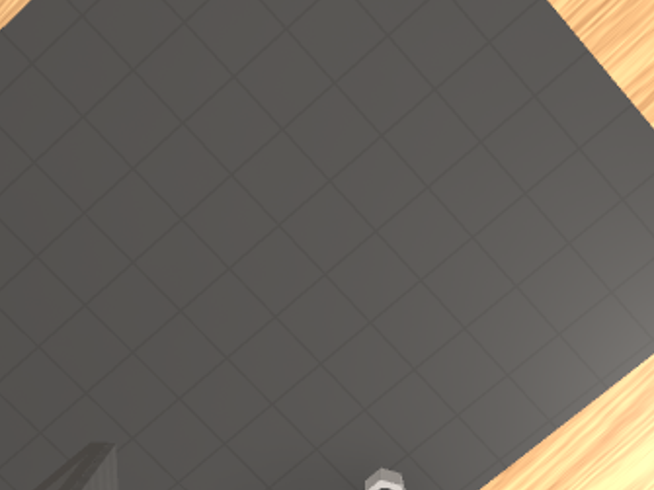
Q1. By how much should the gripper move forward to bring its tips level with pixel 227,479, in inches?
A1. 6.9 inches.

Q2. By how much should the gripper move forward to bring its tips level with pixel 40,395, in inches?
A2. 6.8 inches.

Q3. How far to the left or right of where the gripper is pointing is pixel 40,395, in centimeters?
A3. Left by 15.9 centimeters.

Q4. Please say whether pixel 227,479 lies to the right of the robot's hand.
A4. No.

